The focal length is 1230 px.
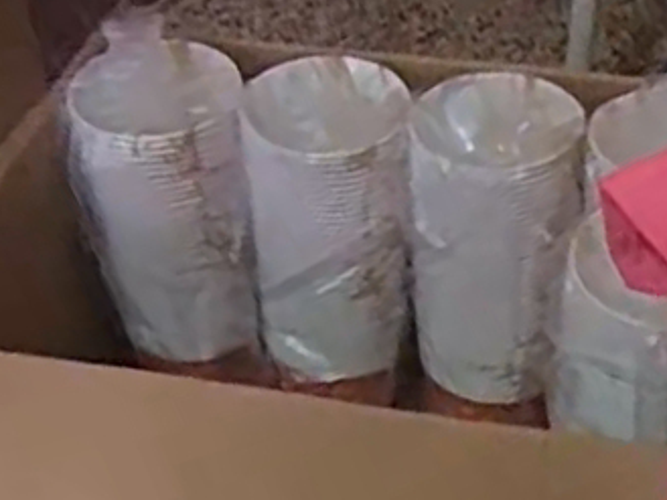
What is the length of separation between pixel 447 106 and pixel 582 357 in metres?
0.310

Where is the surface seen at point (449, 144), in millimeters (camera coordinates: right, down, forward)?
(110, -99, 1164)

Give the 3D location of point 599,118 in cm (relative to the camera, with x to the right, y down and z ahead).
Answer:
(25.1, -12.5, 115.6)

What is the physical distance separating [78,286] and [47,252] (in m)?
0.061

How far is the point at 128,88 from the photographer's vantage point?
1.226 metres

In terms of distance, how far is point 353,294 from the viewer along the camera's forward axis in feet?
4.193

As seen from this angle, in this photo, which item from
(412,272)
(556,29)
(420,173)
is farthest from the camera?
(556,29)

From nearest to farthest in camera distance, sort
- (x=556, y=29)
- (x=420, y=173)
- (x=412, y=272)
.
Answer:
(x=420, y=173)
(x=412, y=272)
(x=556, y=29)

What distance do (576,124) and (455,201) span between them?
137 millimetres

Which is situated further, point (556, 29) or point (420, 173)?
point (556, 29)

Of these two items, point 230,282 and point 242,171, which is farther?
point 230,282

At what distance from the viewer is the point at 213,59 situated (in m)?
1.266

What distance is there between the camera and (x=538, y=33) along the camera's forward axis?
2145 millimetres

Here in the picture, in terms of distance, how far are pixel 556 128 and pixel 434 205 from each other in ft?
0.448

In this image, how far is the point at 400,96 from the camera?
1.215 metres

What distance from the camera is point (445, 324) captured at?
126.8cm

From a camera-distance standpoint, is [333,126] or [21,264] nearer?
[333,126]

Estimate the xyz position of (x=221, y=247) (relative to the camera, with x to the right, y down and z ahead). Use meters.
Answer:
(-0.114, -0.001, 1.278)

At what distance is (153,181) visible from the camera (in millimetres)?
1216

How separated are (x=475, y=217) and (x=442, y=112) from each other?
4.32 inches

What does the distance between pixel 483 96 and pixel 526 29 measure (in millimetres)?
992

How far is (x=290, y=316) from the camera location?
4.341 feet

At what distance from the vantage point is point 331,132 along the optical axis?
116.6cm
